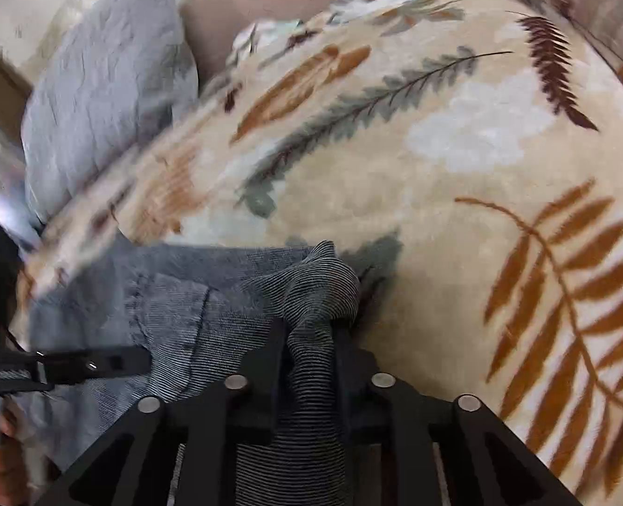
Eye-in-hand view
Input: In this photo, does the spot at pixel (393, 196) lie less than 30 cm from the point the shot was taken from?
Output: Yes
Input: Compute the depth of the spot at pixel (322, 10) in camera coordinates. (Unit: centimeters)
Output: 37 cm
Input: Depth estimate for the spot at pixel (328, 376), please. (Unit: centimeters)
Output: 9 cm
